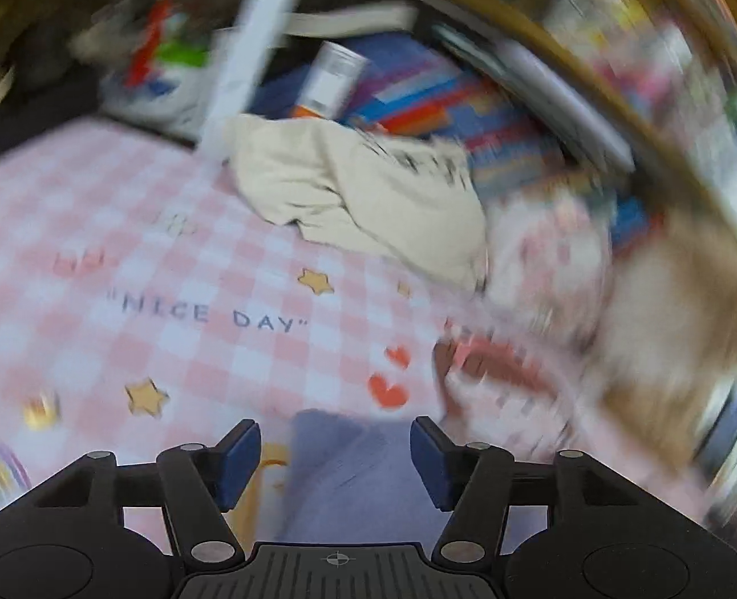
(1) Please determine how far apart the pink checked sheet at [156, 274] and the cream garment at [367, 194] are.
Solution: Looks like 0.259 m.
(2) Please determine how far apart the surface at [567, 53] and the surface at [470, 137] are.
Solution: Looks like 0.183 m.
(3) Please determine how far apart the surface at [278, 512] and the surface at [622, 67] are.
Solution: Looks like 0.660 m.
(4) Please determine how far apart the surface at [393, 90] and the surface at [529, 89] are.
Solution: Looks like 0.175 m.
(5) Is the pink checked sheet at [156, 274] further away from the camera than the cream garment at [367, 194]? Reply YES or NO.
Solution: NO
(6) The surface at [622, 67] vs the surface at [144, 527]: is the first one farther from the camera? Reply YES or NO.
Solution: YES
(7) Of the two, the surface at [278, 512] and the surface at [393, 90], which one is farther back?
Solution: I think the surface at [393, 90].
